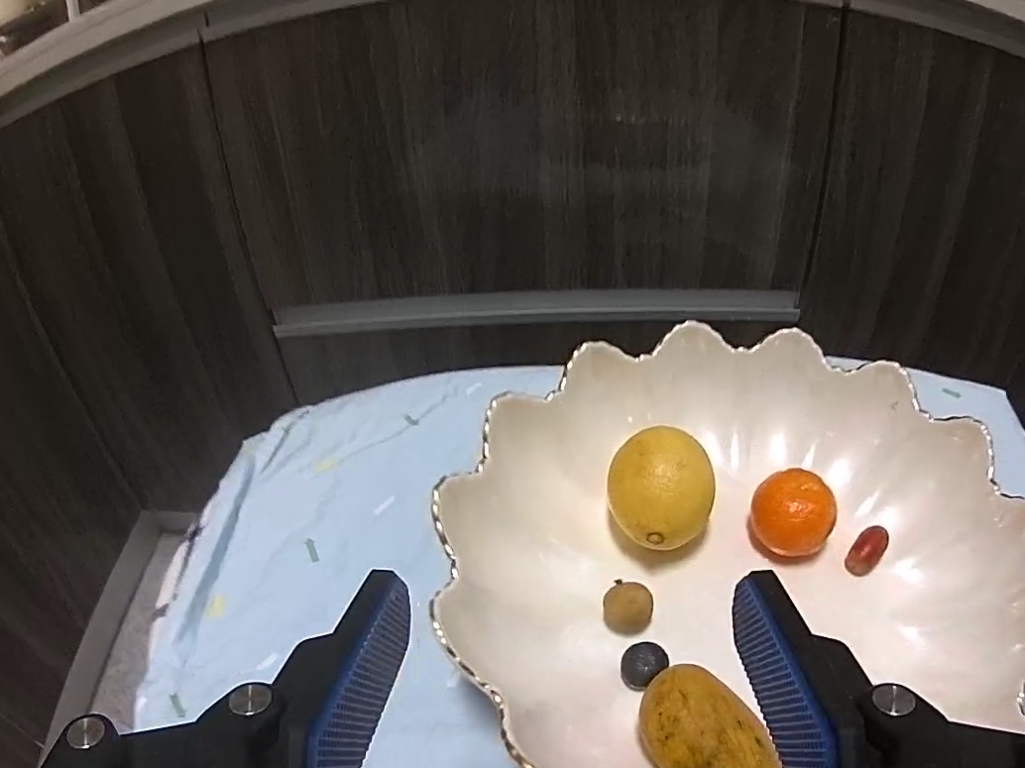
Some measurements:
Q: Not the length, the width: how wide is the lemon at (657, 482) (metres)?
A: 0.05
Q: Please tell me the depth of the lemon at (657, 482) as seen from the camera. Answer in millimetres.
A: 275
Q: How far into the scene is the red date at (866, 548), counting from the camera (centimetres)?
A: 28
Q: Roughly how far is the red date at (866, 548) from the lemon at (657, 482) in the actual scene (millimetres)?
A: 119
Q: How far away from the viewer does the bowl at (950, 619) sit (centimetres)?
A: 25
